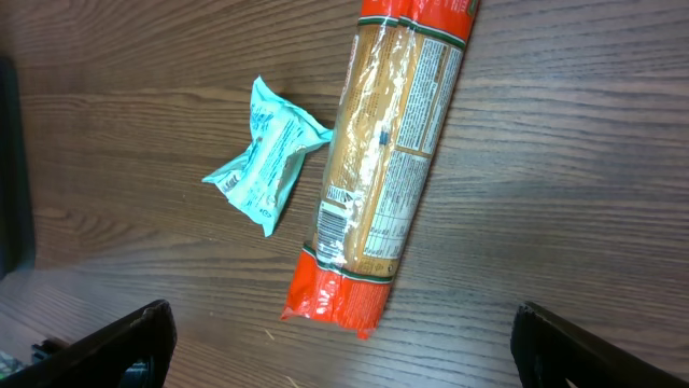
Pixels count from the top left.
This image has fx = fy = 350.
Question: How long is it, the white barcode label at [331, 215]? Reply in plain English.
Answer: The maximum extent of the white barcode label at [331, 215] is roughly 0.043 m.

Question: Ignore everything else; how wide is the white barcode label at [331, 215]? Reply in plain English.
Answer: For the white barcode label at [331, 215], the width is 0.021 m.

